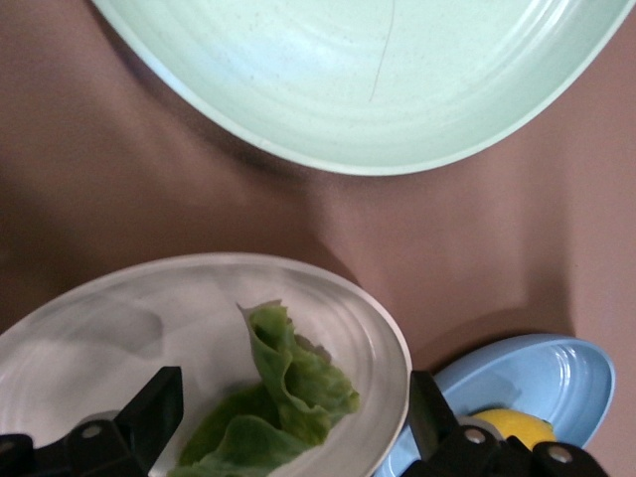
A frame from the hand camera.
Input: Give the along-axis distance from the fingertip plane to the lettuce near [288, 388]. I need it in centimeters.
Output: 1.4
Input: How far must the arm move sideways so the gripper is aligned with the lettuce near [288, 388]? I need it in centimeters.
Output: left by 0.5
